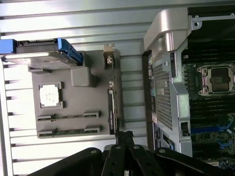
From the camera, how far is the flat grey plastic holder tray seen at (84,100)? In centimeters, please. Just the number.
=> 36.1
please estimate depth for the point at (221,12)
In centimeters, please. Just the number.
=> 20.7
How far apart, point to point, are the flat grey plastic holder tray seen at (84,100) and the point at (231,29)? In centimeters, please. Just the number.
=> 33.9
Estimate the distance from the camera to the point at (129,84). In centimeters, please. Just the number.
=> 37.3
